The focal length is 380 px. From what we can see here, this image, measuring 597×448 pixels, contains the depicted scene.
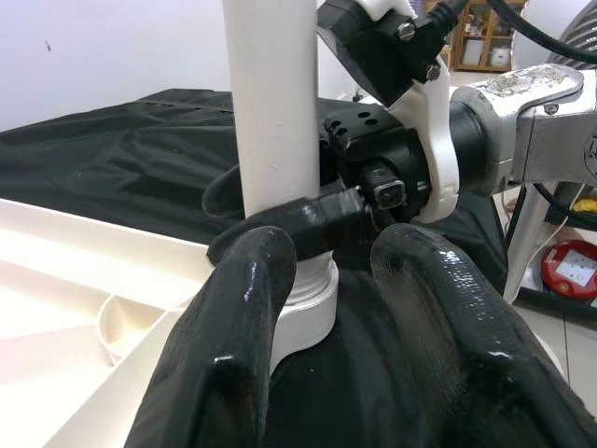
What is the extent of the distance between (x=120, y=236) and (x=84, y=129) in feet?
1.04

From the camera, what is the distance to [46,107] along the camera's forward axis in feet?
1.78

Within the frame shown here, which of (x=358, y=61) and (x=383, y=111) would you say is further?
(x=383, y=111)

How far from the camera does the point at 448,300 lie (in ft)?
0.21

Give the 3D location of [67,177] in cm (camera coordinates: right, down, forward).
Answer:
(-24.7, -5.1, 39.3)

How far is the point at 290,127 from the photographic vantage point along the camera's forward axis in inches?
6.18

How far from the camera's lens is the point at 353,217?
15.7cm

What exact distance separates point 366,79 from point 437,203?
6.5cm

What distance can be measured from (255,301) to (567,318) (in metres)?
1.20

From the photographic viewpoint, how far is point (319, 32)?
0.502 feet

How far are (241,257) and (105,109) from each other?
608 millimetres

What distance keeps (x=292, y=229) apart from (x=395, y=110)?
7.4 cm

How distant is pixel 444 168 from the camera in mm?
165

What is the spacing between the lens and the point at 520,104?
0.17 metres

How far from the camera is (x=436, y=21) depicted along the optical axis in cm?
13.4

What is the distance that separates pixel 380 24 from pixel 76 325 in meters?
0.20

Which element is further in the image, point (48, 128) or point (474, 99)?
point (48, 128)

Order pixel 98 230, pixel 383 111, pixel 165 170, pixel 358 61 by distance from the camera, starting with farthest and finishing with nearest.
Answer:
pixel 165 170, pixel 98 230, pixel 383 111, pixel 358 61

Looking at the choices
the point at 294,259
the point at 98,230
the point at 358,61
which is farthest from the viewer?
the point at 98,230

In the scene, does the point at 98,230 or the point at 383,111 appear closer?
the point at 383,111

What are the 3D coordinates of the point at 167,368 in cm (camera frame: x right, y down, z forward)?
(-2.1, 2.3, 6.0)

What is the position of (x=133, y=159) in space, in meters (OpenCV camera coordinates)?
(-0.186, -0.074, 0.415)

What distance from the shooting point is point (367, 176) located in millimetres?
160
